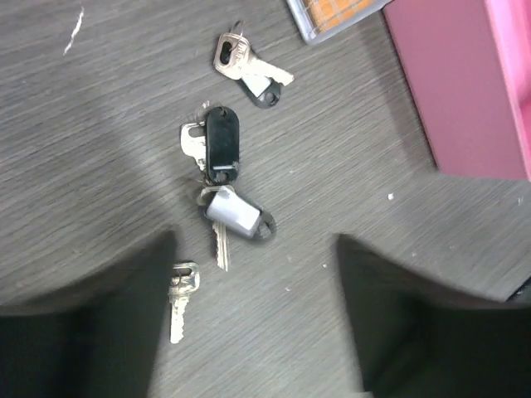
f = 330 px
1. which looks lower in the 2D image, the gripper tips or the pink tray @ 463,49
the gripper tips
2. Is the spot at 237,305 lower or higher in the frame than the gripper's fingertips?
lower
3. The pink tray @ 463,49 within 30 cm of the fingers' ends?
yes
